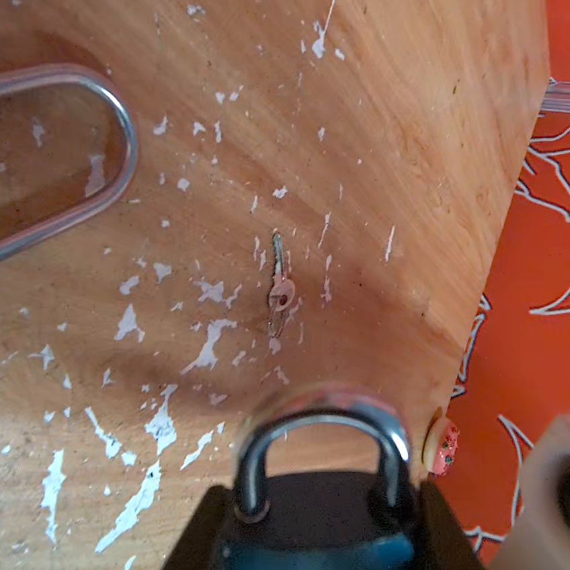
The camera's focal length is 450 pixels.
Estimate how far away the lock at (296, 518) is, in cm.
8.3
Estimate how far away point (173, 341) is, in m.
0.20
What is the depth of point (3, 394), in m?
0.15
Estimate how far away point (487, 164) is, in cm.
56.1
